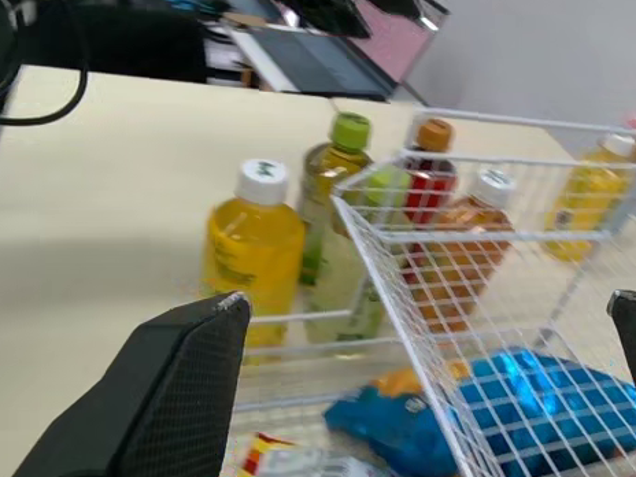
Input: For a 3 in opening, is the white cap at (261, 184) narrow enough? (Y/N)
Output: Y
